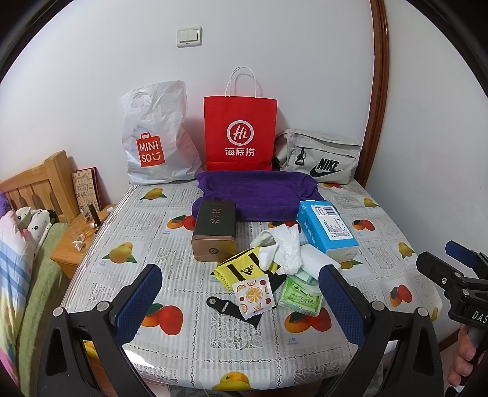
**Between the claim that the fruit-print sachet seen at (252, 291) is further left than the blue tissue pack and the claim that the blue tissue pack is further left than the fruit-print sachet seen at (252, 291), which is mistaken, the first claim or the second claim?
1) the second claim
2) the first claim**
1) the second claim

**After a horizontal flip of the picture, would the blue tissue pack sit further to the right or left than the fruit-print sachet seen at (252, 291)?
1) left
2) right**
1) left

